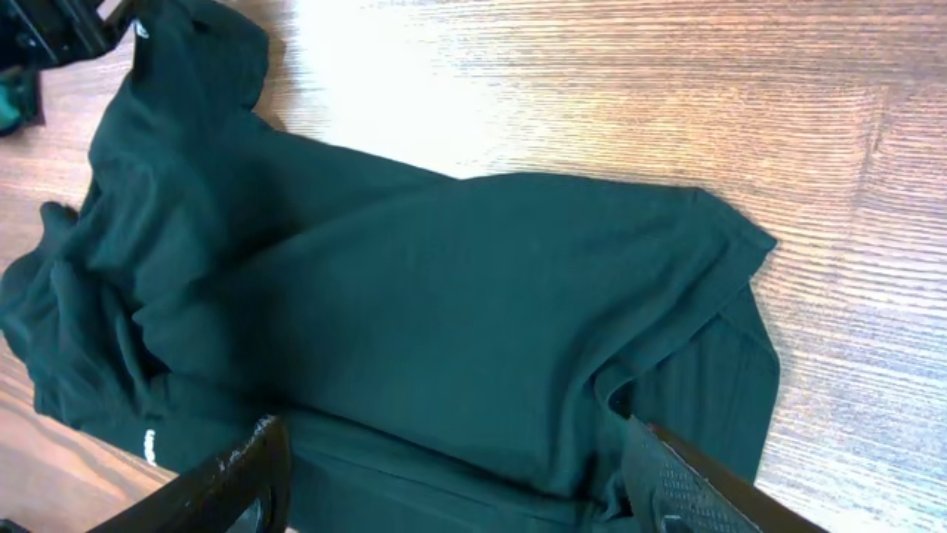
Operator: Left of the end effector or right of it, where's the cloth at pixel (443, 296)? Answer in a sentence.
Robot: The cloth at pixel (443, 296) lies to the gripper's left.
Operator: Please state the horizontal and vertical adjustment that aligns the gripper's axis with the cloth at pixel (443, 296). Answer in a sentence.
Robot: The alignment correction needed for the cloth at pixel (443, 296) in the end effector's frame is 17 mm to the left and 72 mm down.
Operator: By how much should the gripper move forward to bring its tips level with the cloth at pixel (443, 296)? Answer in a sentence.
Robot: Moving straight along its axis, the tool tip reaches the level of the cloth at pixel (443, 296) after 195 mm.
